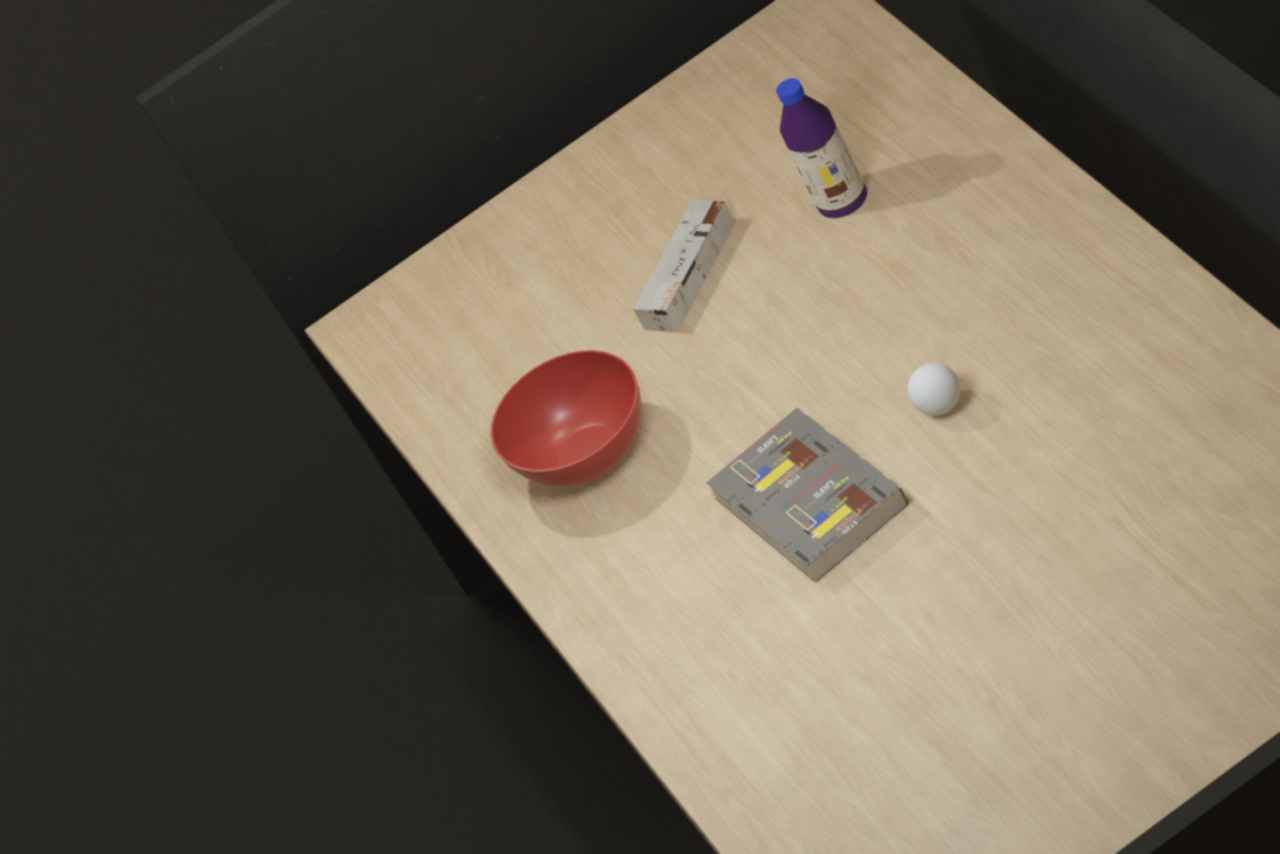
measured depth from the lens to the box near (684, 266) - 3.96 m.
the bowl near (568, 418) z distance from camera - 3.90 m.
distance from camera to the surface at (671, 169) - 4.15 m.
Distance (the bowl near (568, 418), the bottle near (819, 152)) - 0.42 m.
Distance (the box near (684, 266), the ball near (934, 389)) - 0.43 m.
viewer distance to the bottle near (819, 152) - 3.90 m.
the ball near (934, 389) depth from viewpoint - 3.65 m.
